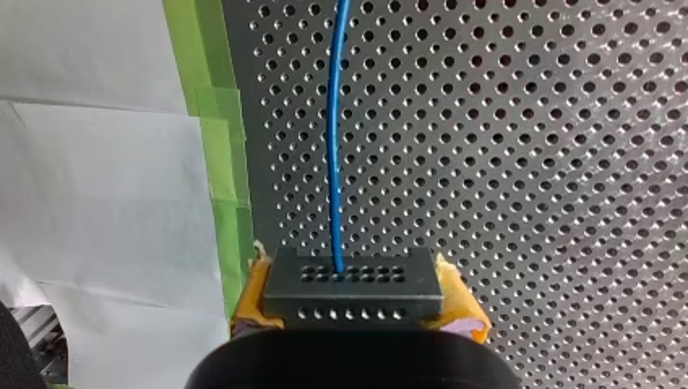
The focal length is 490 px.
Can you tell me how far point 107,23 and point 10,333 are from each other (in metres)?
0.438

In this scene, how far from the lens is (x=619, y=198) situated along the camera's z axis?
15.40 inches

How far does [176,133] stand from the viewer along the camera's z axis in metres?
0.447

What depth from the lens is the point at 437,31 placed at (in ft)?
1.176

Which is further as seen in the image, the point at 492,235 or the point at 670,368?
the point at 670,368

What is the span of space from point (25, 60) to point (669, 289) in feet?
1.996

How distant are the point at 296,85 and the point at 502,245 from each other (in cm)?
22.6

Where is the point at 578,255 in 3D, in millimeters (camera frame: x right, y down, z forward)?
(200, 41, 423)

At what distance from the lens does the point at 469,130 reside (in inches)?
15.29

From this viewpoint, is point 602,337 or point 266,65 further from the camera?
point 602,337

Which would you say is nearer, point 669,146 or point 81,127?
point 669,146

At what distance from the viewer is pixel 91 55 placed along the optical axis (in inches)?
16.86

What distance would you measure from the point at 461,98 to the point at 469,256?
5.81 inches

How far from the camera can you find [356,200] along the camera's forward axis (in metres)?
0.443

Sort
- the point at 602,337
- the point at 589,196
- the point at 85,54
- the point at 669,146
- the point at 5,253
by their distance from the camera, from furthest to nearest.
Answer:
the point at 5,253
the point at 602,337
the point at 85,54
the point at 589,196
the point at 669,146

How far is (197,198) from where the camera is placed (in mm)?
478

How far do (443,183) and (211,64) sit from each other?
0.719 ft

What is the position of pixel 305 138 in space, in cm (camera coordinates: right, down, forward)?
(-3.5, -6.1, 42.4)

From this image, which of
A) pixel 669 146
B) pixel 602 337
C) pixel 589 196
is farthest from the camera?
pixel 602 337

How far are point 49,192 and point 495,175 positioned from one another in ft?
1.500

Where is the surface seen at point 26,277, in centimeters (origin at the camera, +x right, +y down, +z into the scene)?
(-40.7, 8.9, 62.4)

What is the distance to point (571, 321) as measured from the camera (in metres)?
0.456

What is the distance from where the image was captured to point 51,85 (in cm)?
45.5
